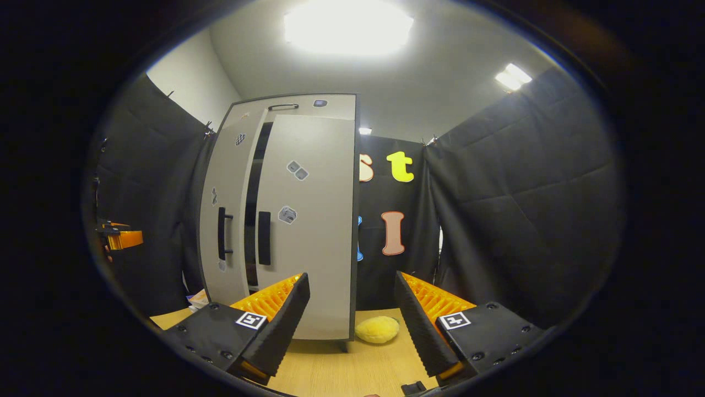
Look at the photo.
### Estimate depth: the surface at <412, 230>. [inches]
43.5 in

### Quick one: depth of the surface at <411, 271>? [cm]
104.5 cm

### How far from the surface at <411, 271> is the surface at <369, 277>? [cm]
29.9 cm

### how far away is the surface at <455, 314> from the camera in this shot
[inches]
2.5 in

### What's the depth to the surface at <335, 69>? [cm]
153.9 cm

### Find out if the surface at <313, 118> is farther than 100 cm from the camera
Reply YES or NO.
NO

